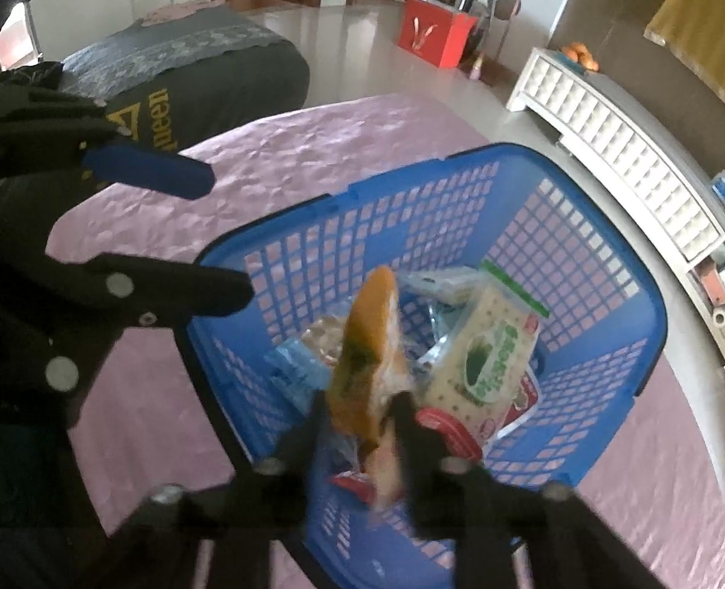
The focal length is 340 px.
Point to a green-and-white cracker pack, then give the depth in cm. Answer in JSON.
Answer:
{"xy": [493, 357], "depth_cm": 19.7}

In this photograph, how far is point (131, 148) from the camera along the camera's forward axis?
95 millimetres

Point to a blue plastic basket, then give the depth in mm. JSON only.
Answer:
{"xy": [654, 324], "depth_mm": 158}

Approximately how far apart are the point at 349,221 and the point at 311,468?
12.8 cm

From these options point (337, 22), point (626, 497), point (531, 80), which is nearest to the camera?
point (626, 497)

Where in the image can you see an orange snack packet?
(368, 346)

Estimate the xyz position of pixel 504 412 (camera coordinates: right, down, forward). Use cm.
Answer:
(8.7, 7.1, 18.6)

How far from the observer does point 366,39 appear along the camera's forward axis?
156.5 centimetres

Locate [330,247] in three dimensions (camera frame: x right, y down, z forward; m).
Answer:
(-0.017, -0.026, 0.182)

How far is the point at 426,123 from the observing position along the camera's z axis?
41.1 centimetres

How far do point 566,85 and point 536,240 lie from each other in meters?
1.344

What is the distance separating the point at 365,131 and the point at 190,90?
0.376 m

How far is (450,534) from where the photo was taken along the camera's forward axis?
60mm

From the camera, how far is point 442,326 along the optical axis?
224 mm

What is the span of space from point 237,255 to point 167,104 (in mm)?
551

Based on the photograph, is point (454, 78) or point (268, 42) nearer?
point (268, 42)

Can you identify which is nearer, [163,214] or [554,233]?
[554,233]

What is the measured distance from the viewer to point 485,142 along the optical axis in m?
0.414

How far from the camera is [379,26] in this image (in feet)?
5.654

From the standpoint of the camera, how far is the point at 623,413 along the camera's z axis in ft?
0.398
